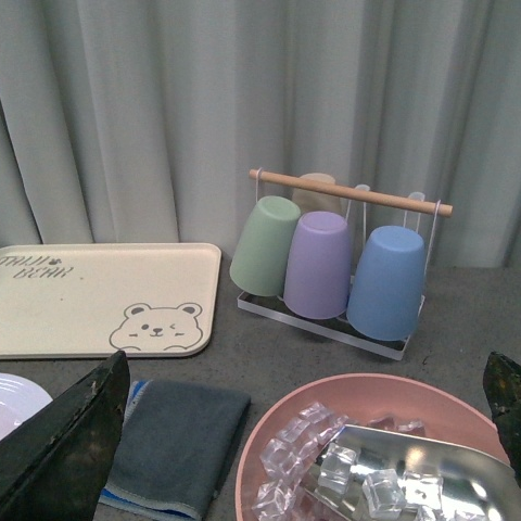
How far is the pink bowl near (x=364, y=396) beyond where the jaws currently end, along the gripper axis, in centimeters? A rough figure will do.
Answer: 18
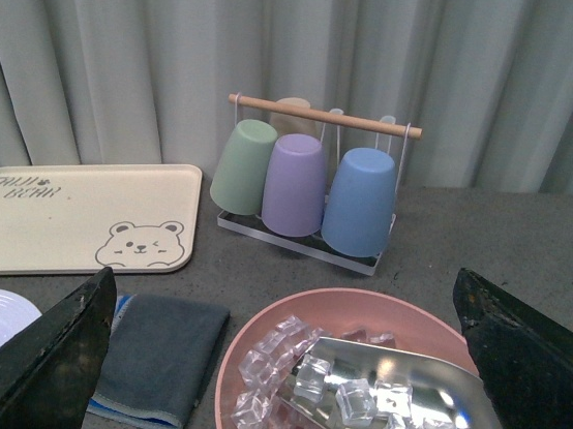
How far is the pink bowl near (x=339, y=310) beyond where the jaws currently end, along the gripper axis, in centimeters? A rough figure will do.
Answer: 18
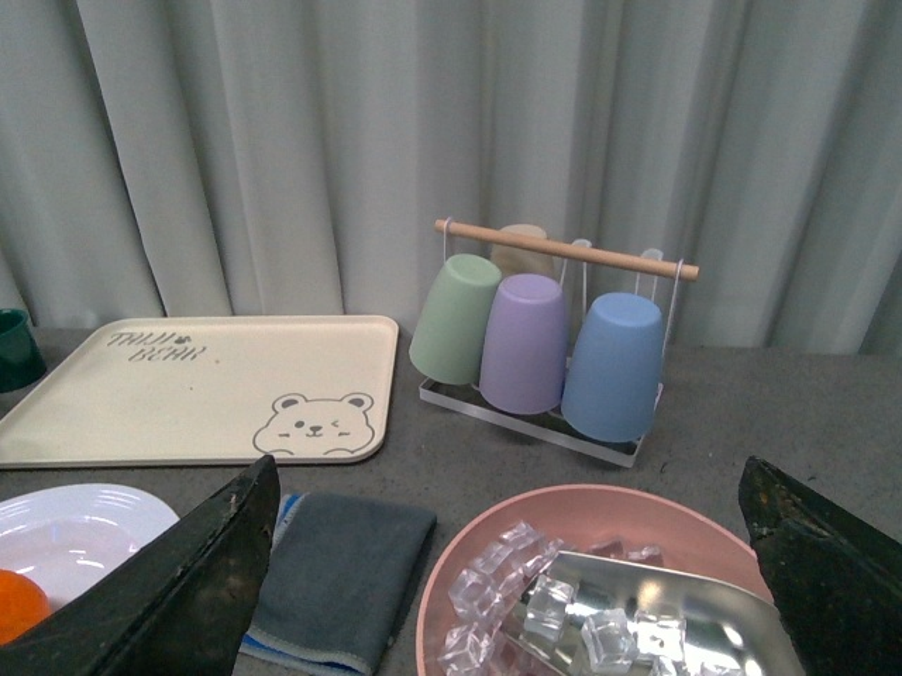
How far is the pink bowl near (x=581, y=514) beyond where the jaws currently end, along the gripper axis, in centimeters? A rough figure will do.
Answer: 18
